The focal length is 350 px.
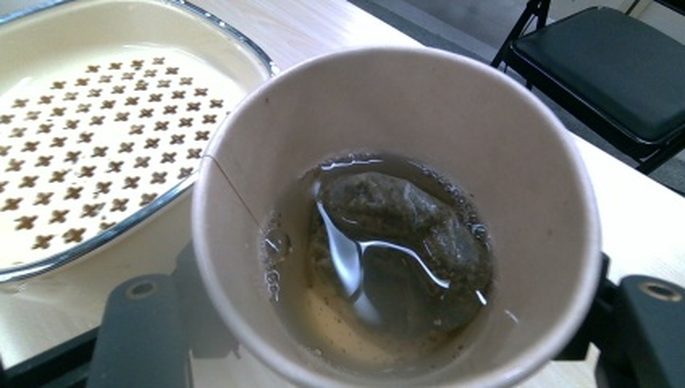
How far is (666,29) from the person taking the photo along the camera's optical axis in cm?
100.9

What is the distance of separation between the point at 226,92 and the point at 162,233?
86 millimetres

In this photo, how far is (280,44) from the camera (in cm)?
38.2

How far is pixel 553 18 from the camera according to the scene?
124.7 centimetres

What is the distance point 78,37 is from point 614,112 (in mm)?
895

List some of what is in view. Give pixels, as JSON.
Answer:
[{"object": "cup", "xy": [487, 122]}, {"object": "soaked tea bag", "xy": [396, 227]}]

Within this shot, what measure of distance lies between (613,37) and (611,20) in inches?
3.39

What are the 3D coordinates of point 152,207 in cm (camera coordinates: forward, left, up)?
(12.0, 6.5, -0.5)

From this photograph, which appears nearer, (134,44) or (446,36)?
(134,44)

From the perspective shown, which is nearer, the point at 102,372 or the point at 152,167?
the point at 102,372

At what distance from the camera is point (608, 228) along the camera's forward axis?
30.2 centimetres

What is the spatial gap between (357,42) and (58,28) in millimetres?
281

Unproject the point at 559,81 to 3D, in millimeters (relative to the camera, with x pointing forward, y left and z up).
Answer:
(789, -493, 253)

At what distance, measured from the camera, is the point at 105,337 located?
0.054 metres

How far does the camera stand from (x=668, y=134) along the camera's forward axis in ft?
2.261

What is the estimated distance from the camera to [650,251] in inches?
11.51

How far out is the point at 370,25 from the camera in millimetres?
414

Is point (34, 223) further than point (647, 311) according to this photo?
Yes
